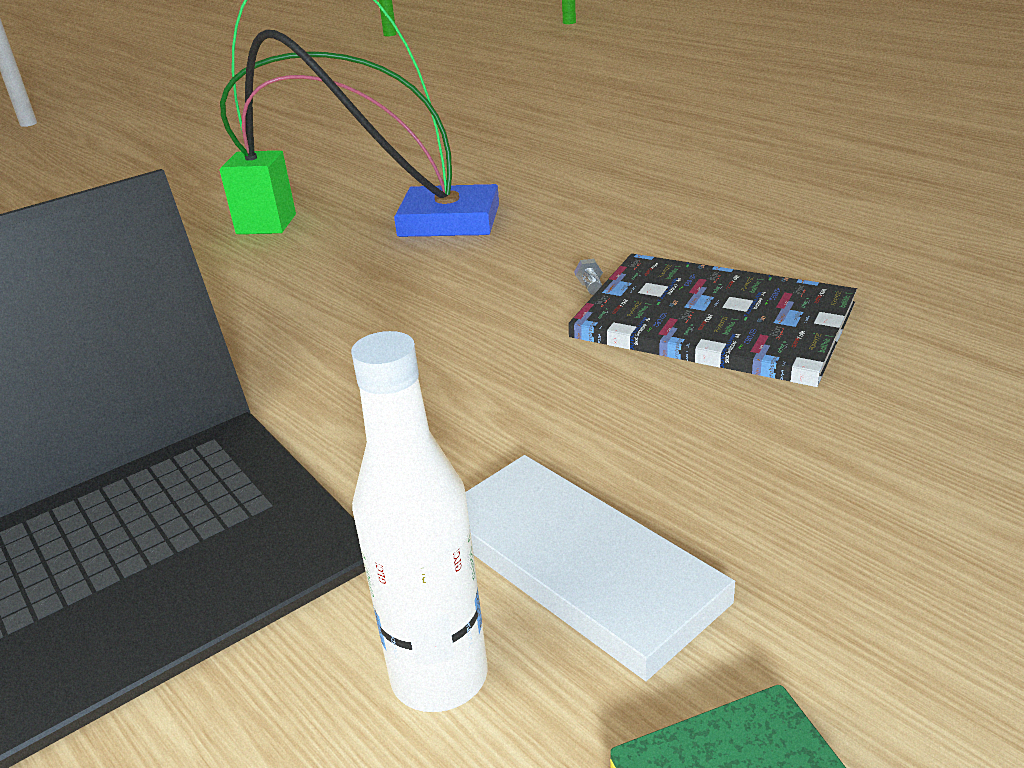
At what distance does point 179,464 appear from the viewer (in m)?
0.75

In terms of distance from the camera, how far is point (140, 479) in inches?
28.87

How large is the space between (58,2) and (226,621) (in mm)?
2576

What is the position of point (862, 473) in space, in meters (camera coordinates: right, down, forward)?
(0.260, 0.067, 0.697)

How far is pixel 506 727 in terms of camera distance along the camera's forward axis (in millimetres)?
535

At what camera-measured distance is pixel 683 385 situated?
2.660 ft

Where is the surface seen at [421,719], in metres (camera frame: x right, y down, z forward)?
(-0.052, 0.194, 0.544)

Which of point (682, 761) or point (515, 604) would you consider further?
point (515, 604)

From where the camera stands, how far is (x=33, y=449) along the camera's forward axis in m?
0.71

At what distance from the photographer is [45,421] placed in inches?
28.09

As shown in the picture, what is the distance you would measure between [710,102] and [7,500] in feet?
3.75

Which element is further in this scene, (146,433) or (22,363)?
(146,433)

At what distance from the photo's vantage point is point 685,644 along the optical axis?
573 mm

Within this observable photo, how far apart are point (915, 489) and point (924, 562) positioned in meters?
0.08

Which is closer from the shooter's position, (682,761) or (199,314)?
(682,761)

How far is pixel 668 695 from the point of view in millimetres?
545

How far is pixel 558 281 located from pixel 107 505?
49.5cm
